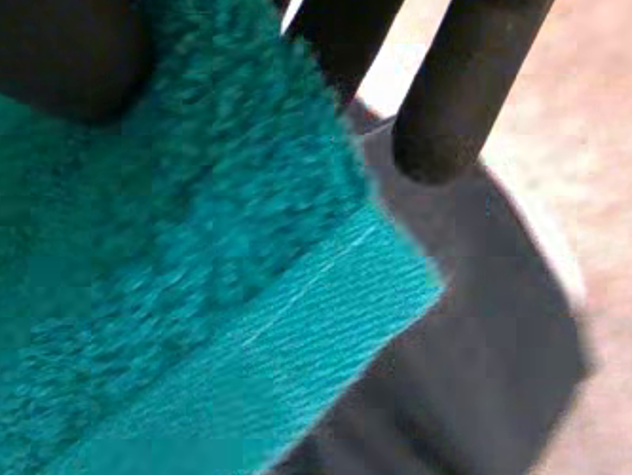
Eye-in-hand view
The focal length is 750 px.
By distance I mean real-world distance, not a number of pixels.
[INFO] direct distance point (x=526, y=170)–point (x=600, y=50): 12.3 cm
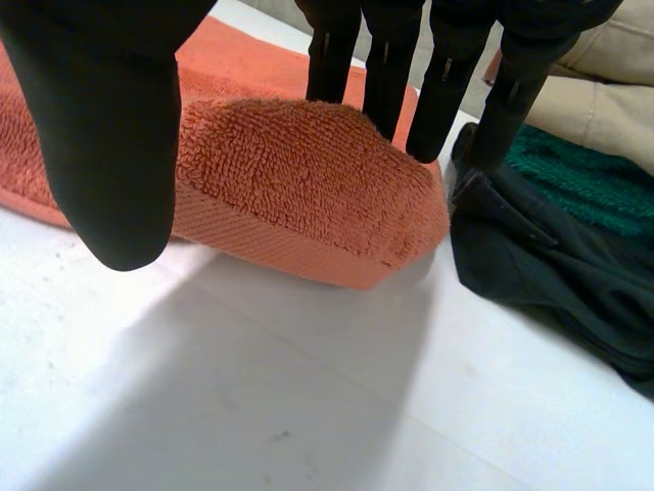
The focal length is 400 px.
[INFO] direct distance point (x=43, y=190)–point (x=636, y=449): 27.6 cm
